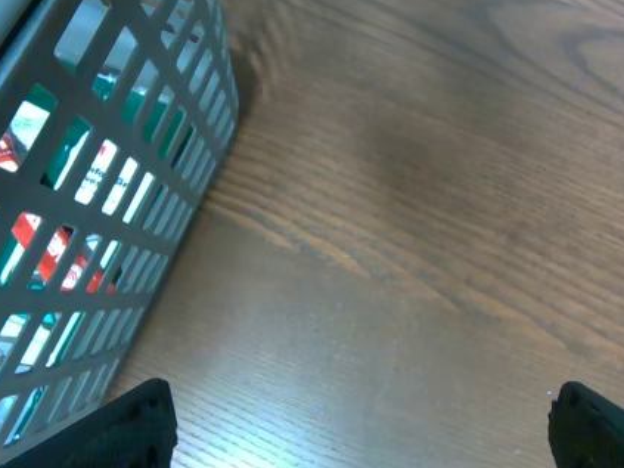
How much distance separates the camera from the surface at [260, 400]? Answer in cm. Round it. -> Looks like 36 centimetres.
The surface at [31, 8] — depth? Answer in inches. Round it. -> Maybe 5 inches.
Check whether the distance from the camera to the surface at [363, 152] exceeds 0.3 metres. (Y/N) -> Y.
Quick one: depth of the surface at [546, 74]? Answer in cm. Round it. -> Around 39 centimetres.
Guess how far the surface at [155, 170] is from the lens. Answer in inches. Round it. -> 10 inches.
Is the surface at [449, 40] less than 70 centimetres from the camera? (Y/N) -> Y.
